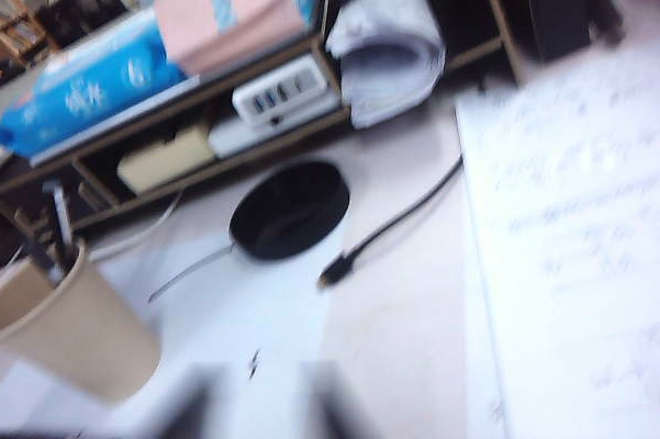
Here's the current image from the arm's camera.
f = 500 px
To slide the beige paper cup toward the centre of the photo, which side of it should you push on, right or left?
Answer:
left
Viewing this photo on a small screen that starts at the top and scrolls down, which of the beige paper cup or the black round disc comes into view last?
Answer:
the beige paper cup
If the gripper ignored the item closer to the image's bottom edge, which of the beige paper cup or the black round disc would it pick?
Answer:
the black round disc
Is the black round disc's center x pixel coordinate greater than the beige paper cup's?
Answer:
yes
